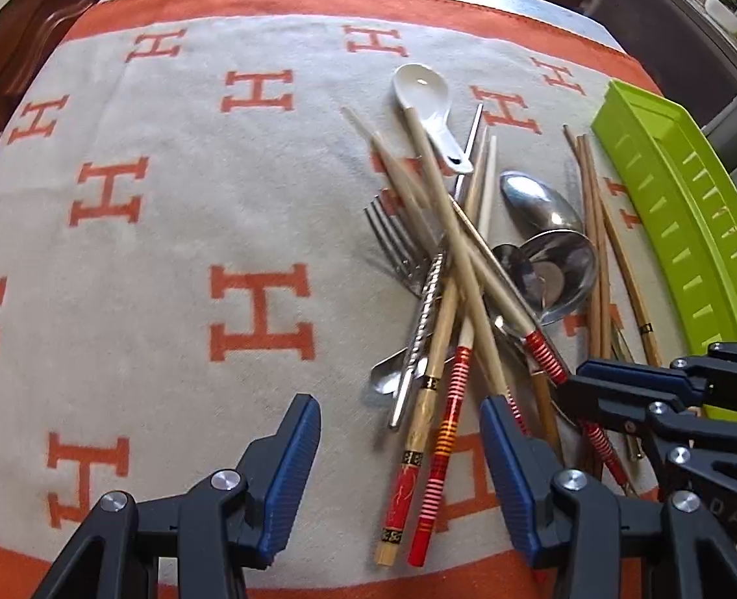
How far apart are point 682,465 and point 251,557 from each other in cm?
11.5

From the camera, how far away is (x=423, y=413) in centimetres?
14.9

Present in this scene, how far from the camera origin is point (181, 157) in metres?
0.195

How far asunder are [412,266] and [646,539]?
15.2 cm

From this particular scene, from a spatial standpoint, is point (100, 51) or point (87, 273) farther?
point (100, 51)

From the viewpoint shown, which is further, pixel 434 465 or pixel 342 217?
pixel 342 217

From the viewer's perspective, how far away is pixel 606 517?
6.1cm

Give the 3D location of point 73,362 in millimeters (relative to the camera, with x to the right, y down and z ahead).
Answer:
(-137, 29, 146)

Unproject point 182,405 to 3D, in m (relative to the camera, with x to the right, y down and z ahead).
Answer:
(-0.078, 0.044, 0.150)

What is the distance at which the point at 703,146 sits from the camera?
0.248m

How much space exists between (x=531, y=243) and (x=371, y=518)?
0.480ft

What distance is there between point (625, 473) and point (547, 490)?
0.130 m

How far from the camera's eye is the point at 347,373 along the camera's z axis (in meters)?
0.167

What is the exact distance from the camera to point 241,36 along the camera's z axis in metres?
0.246

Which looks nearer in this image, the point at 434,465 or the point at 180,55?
the point at 434,465

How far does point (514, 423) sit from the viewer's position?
3.87 inches

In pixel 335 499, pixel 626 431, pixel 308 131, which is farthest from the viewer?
pixel 308 131

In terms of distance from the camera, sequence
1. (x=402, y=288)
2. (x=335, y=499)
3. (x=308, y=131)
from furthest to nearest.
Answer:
1. (x=308, y=131)
2. (x=402, y=288)
3. (x=335, y=499)

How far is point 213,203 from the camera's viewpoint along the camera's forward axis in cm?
18.8

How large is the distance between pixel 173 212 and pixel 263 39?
165 millimetres

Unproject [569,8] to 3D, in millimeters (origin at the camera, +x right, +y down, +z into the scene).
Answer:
(575, -868, 838)

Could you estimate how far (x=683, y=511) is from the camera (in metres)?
0.056

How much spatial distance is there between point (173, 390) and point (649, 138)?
12.75 inches
